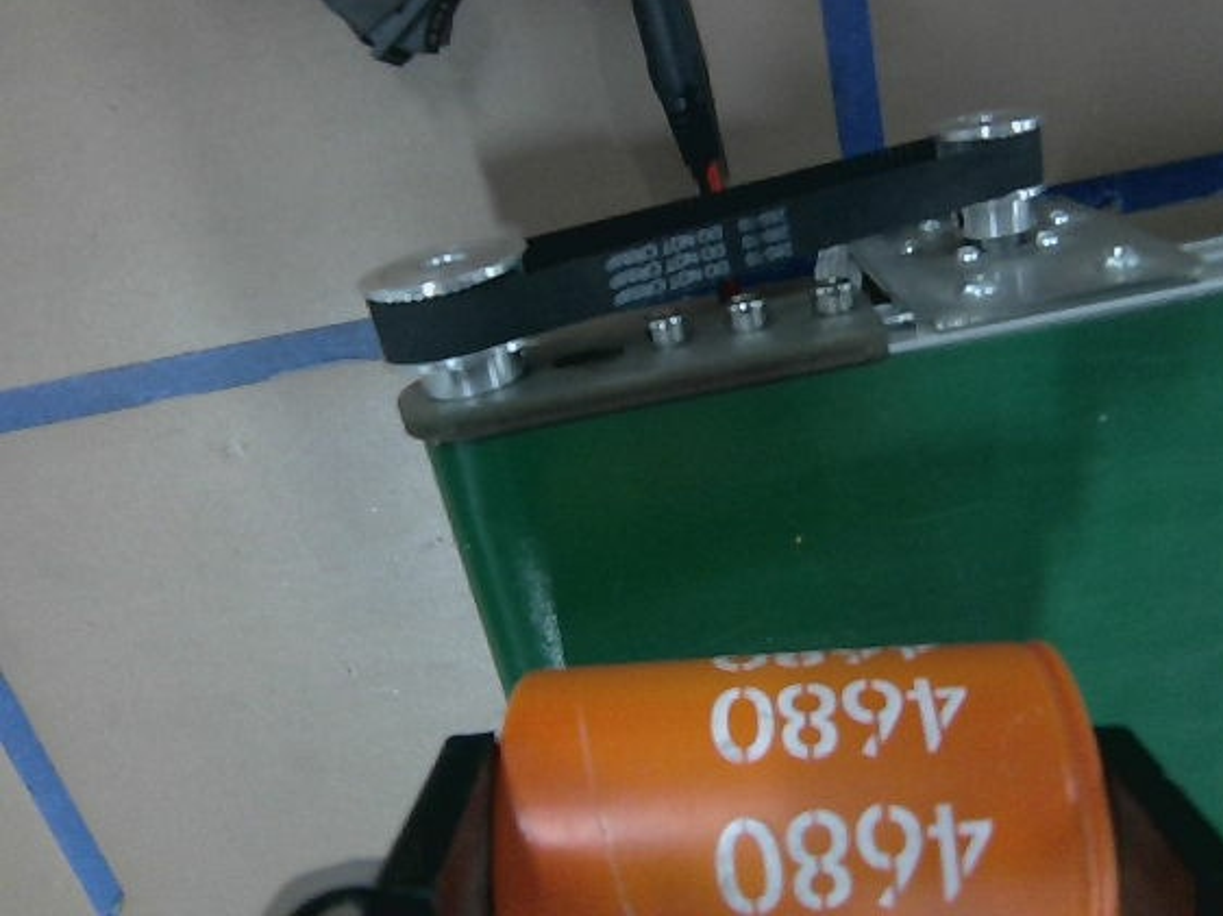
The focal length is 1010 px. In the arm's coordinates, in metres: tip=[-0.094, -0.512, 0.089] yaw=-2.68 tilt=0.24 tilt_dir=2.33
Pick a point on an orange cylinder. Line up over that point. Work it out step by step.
Orange cylinder: pixel (886, 780)
Where the gripper would land: (759, 658)
Gap right in the image ≈ 0.008 m
Gap up in the image ≈ 0.021 m, after correcting for the viewing angle (in raw pixels, the point is below the landing spot)
Image right, in the arm's axes = (cos(yaw), sin(yaw)) = (cos(-2.68), sin(-2.68)) = (-0.895, -0.445)
Image up, in the arm's axes = (-sin(yaw), cos(yaw)) = (0.445, -0.895)
Move = gap right * image right + gap up * image up = 0.008 * (-0.895, -0.445) + 0.021 * (0.445, -0.895) = (0.002, -0.022) m
Target = tip + move = (-0.094, -0.512) + (0.002, -0.022) = (-0.092, -0.534) m
Length of the move = sqrt(0.002^2 + (-0.022)^2) = 0.022 m
Lined up before the move (within 0.02 m)? 0.022 >= 0.02, so no
